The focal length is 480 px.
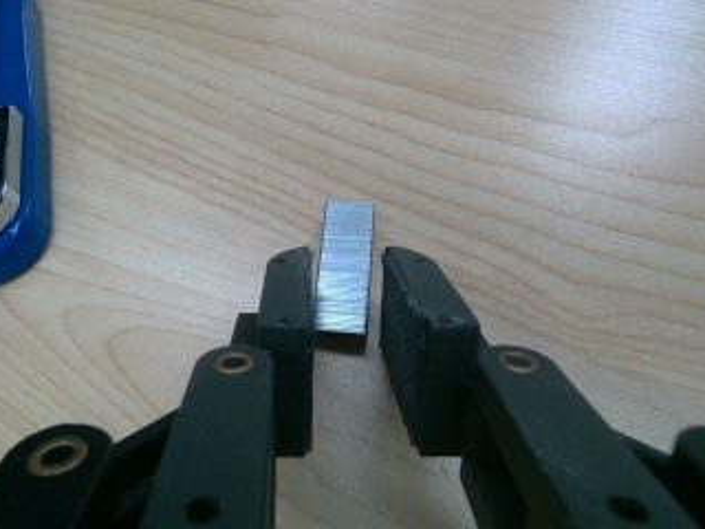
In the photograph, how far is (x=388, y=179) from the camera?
0.453ft

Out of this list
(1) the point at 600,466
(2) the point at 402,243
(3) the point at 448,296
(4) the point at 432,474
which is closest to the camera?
(1) the point at 600,466

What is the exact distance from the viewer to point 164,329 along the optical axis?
114 mm

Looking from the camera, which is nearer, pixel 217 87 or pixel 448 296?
pixel 448 296

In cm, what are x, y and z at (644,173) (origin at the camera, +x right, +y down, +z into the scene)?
(8.0, -2.5, 14.0)

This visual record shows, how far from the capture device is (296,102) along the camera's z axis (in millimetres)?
154

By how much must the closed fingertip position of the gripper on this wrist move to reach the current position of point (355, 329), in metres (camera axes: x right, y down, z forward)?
(0.002, 0.007, -0.014)

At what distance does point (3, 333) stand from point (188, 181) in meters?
0.063

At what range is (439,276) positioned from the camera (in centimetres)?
8.5

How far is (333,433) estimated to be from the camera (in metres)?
0.103

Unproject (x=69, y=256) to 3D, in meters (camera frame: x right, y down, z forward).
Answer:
(-0.078, -0.002, 0.124)

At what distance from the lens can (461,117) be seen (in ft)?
0.495

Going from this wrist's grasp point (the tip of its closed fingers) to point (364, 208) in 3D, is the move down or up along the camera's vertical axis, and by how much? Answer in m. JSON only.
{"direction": "up", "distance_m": 0.020}

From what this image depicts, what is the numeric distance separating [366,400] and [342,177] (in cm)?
6.4

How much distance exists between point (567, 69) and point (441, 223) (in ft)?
0.251

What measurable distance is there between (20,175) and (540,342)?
0.141m

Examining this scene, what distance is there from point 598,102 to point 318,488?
0.455ft

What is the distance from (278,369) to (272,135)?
0.095m

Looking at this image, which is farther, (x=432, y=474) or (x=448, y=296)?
(x=432, y=474)

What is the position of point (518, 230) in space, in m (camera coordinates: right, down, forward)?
(0.043, -0.009, 0.130)

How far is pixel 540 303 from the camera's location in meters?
0.119

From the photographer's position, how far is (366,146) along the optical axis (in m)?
0.145

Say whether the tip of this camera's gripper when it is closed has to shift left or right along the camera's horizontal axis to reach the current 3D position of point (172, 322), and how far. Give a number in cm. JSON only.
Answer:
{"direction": "left", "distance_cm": 4.3}

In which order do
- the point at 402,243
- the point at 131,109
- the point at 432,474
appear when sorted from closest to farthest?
the point at 432,474 < the point at 402,243 < the point at 131,109

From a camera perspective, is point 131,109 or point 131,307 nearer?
point 131,307

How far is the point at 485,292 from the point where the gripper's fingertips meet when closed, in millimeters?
34

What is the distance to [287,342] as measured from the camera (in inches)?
2.79
